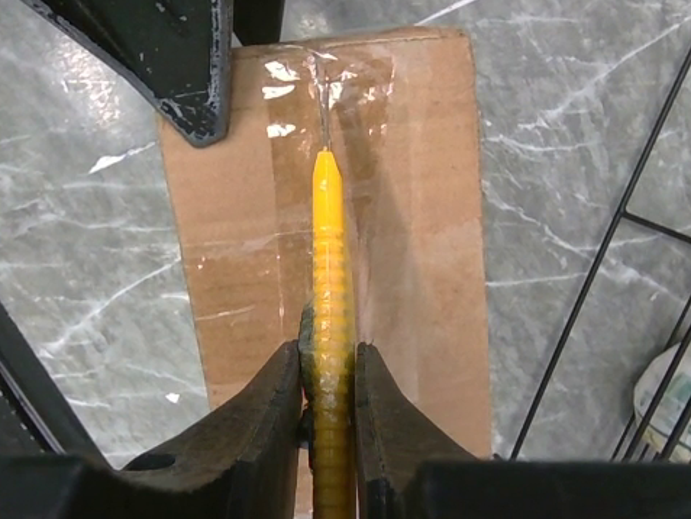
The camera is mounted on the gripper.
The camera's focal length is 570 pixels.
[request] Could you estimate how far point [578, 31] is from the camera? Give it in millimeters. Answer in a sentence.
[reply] From the lens, point [578, 31] is about 392 millimeters away.
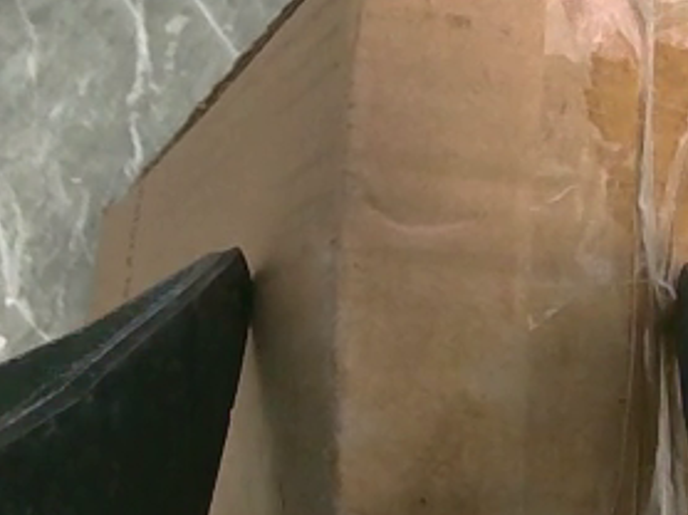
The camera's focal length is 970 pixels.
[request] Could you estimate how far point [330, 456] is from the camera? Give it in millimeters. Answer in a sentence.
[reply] From the lens, point [330, 456] is about 117 millimeters away.
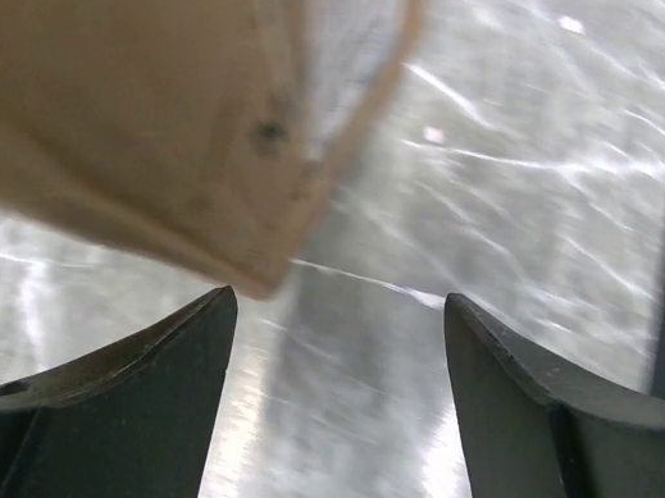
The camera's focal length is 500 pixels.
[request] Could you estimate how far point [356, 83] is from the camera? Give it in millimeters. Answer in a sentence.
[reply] From the lens, point [356, 83] is about 272 millimeters away.
